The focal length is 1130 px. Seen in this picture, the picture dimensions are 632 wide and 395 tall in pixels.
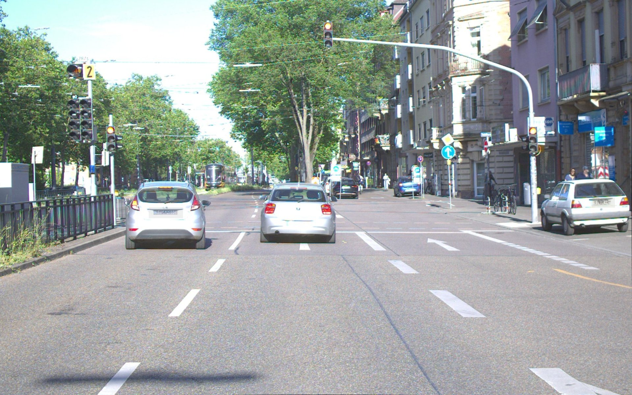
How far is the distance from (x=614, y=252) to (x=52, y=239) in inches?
461

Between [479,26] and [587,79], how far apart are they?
100 ft

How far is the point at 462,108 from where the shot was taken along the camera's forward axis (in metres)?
74.6

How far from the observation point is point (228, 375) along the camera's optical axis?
8915 millimetres

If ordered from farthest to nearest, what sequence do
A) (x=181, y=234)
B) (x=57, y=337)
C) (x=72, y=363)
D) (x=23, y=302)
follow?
(x=181, y=234) > (x=23, y=302) > (x=57, y=337) > (x=72, y=363)

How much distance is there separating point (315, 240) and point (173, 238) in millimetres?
4461

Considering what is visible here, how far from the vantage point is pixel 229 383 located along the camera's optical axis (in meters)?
8.50

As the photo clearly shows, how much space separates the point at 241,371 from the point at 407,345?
2000 mm

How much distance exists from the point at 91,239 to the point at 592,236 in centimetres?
1244

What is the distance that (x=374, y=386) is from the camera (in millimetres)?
8384

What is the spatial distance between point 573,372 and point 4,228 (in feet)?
39.0

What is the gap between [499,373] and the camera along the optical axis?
9060 mm

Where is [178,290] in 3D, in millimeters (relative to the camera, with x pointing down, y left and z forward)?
(1295, 1817, 15116)

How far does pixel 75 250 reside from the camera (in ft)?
71.1

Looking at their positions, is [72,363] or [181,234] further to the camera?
[181,234]

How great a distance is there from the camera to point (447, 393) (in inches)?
327

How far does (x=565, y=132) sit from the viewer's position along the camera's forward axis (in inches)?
1835

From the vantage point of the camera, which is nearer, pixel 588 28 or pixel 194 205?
pixel 194 205

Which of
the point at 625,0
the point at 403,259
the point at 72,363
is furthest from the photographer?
the point at 625,0

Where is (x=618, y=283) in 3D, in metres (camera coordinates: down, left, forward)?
(1.34, -4.59, 16.98)

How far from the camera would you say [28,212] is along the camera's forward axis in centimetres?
2017

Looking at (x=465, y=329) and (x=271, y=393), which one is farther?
(x=465, y=329)

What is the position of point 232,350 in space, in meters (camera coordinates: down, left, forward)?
(1.40, 0.73, 10.10)
